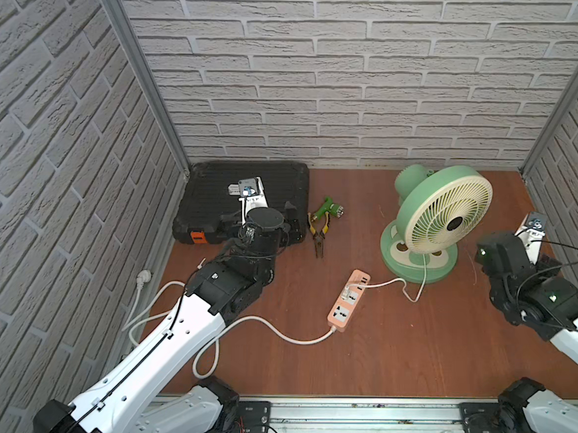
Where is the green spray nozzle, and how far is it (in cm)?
(328, 205), 109.2 cm
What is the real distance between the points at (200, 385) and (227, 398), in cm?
5.6
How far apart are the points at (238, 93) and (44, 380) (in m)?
0.797
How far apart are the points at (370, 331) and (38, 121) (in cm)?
80.8
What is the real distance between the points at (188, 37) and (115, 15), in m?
0.161
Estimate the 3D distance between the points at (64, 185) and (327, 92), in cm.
67.4
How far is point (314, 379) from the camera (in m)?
0.812
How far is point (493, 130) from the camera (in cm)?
114.6
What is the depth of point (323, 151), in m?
1.213
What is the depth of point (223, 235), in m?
0.998
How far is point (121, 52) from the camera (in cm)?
90.3
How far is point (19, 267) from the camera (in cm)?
61.3
